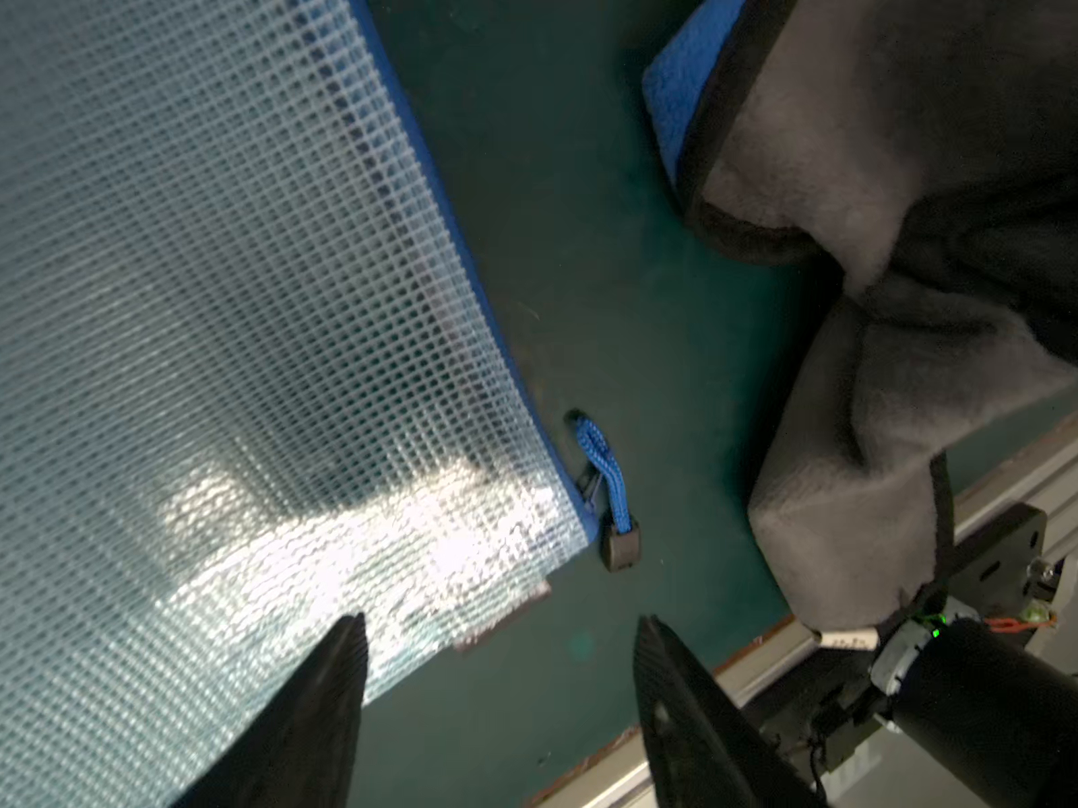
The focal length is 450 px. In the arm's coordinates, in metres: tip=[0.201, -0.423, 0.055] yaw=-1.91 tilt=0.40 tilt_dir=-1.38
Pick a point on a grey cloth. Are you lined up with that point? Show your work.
Grey cloth: pixel (908, 99)
Where the gripper would land: (459, 541)
Gap right in the image ≈ 0.112 m
Gap up in the image ≈ 0.110 m
Image right, in the arm's axes = (cos(yaw), sin(yaw)) = (cos(-1.91), sin(-1.91)) = (-0.333, -0.943)
Image up, in the arm's axes = (-sin(yaw), cos(yaw)) = (0.943, -0.333)
Move = gap right × image right + gap up × image up = 0.112 × (-0.333, -0.943) + 0.110 × (0.943, -0.333) = (0.066, -0.142) m
Target = tip + move = (0.201, -0.423) + (0.066, -0.142) = (0.267, -0.565) m
Length of the move = √(0.066² + (-0.142)²) = 0.157 m
Lined up (within 0.02 m)? 0.157 ≥ 0.02, so no
